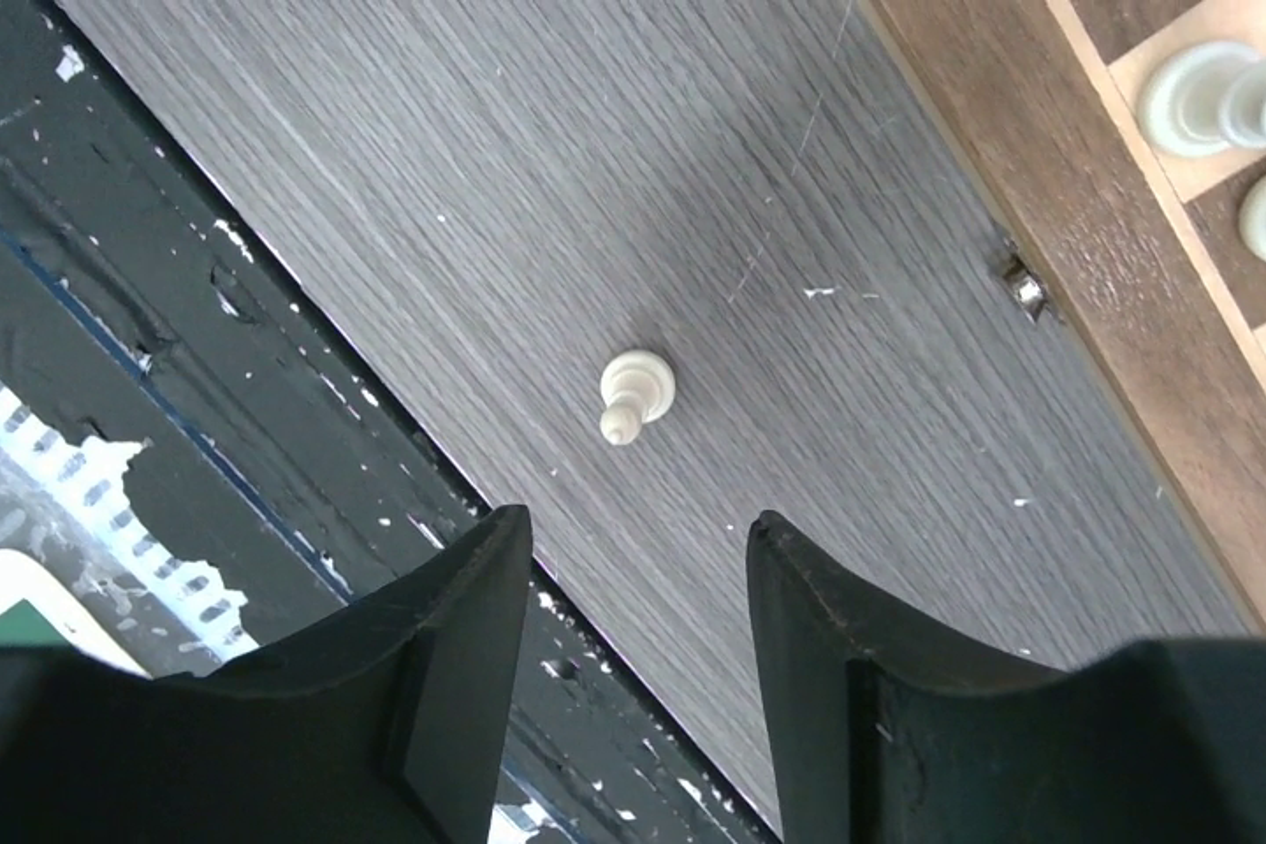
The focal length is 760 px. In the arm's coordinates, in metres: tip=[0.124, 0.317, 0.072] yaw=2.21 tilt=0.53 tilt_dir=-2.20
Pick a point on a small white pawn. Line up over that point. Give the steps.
Small white pawn: pixel (639, 385)
Going straight down, the gripper lands at: (677, 414)
Offset right in the picture ≈ -0.009 m
Offset up in the picture ≈ 0.011 m
Picture right, in the arm's axes = (cos(yaw), sin(yaw)) = (cos(2.21), sin(2.21)) = (-0.597, 0.803)
Picture up, in the arm's axes = (-sin(yaw), cos(yaw)) = (-0.803, -0.597)
Move = offset right × picture right + offset up × picture up = -0.009 × (-0.597, 0.803) + 0.011 × (-0.803, -0.597) = (-0.003, -0.014) m
New position = tip + move = (0.124, 0.317) + (-0.003, -0.014) = (0.121, 0.303) m
Distance to move = √((-0.003)² + (-0.014)²) = 0.014 m
Lined up already (within 0.02 m)? 0.014 < 0.02, so yes
